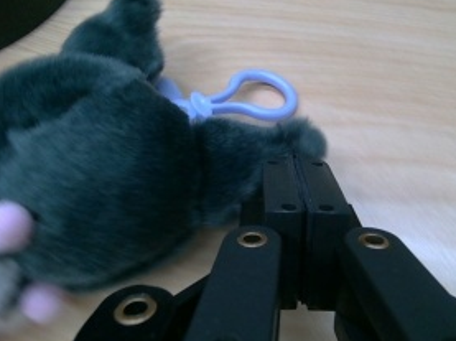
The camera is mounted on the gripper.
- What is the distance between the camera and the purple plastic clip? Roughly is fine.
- 137 mm
